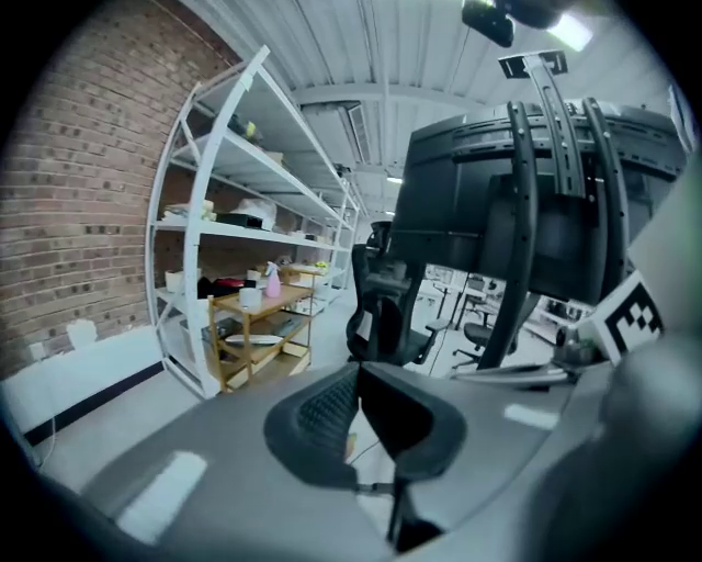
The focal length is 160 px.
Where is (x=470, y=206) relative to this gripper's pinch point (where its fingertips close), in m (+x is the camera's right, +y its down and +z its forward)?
(0.347, -0.284, 0.313)

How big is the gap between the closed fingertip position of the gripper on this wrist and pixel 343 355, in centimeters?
155.8

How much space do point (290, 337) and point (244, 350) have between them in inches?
10.92

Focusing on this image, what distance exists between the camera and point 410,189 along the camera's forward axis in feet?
2.054

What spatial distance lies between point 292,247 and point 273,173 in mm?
1439

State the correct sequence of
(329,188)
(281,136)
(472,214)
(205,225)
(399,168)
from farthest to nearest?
(399,168), (329,188), (281,136), (205,225), (472,214)

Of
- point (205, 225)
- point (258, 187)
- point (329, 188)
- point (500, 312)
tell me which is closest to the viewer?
point (500, 312)

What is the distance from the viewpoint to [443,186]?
1.643 ft

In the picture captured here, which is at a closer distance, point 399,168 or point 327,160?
point 327,160

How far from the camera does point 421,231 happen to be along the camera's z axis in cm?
56.0

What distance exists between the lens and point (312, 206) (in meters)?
1.761

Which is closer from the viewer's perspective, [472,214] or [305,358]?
[472,214]

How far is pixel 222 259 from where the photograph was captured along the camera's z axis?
1.214 meters

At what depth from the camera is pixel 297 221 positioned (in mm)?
2293

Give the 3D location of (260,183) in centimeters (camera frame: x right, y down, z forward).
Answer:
(-77.1, -80.8, 113.8)

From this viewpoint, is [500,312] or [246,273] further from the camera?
[246,273]

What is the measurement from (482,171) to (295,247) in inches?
92.63

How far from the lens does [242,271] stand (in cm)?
148.2

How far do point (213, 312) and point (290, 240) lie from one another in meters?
0.733

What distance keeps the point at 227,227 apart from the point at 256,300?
368mm

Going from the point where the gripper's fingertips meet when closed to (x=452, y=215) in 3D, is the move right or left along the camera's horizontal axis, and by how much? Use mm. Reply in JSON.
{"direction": "right", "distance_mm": 310}

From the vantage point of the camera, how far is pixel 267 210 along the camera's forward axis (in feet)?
3.459

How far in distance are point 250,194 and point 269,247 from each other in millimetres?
640

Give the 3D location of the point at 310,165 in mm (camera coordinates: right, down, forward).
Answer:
(-459, -1238, 1511)

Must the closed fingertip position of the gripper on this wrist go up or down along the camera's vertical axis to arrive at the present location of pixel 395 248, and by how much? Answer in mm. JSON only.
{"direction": "up", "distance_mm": 189}

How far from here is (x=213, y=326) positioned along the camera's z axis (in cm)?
62.0

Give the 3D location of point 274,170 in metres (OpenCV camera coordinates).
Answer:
(-0.473, -0.662, 0.820)
